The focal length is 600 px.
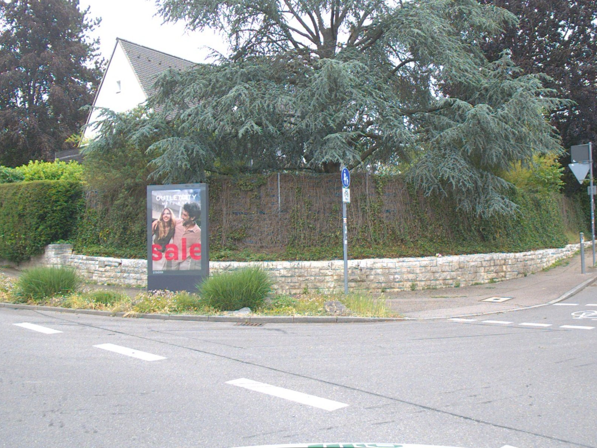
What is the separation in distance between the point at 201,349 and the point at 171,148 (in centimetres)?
843

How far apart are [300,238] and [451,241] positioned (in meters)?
4.56

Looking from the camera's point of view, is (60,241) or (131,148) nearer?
(131,148)

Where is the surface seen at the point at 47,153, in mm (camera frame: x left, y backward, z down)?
(17402, -42501, -4640)

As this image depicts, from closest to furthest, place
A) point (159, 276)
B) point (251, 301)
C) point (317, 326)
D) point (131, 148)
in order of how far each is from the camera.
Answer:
point (317, 326), point (251, 301), point (159, 276), point (131, 148)

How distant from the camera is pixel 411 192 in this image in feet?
57.4

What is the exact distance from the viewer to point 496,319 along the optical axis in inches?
433

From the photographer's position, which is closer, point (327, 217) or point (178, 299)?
point (178, 299)

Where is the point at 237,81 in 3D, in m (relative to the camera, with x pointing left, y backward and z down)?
(1.65, -16.38, -3.68)

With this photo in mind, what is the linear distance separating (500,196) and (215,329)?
1027 centimetres

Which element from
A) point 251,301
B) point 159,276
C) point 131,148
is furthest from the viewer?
point 131,148

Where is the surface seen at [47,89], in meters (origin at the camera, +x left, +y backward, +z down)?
(17.74, -43.44, -9.09)

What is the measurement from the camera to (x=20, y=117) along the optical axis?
143 feet

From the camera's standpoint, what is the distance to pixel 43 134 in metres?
44.5

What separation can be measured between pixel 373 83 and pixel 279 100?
2.61 metres

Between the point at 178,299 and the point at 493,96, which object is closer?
the point at 178,299

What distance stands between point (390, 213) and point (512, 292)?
4091 millimetres

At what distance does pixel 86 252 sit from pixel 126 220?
148 centimetres

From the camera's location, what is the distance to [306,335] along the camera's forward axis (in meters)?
9.13

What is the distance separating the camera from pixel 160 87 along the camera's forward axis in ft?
55.4

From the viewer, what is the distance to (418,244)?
17275 millimetres

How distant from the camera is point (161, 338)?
896 cm

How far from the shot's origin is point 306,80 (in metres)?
15.9
